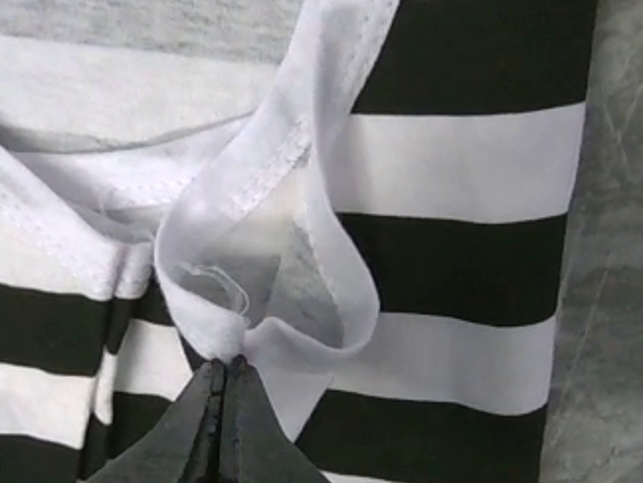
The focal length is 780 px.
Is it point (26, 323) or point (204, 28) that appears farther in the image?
point (26, 323)

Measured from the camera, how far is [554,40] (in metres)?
0.136

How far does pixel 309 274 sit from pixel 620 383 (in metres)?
0.065

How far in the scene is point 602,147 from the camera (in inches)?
5.68

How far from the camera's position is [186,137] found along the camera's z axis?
15.6 centimetres

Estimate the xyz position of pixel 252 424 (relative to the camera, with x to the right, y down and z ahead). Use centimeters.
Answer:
(-1.0, 2.6, 10.8)

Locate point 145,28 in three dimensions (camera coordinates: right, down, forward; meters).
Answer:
(-0.034, -0.041, 0.151)

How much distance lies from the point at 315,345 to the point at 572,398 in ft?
0.173

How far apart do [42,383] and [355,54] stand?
0.338 feet

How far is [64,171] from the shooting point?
0.162m

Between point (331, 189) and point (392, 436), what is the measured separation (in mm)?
54

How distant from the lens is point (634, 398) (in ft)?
0.515

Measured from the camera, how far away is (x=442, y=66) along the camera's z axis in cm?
14.1

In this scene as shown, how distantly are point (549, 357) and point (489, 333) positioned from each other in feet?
0.040

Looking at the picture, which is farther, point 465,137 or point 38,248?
point 38,248

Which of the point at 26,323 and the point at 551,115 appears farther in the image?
the point at 26,323

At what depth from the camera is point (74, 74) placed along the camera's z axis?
15.7 centimetres

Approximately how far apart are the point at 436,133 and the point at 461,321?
1.45 inches

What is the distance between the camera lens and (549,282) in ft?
0.483

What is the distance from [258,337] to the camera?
156mm

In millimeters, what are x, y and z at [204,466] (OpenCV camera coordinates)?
(-14, 27, 93)
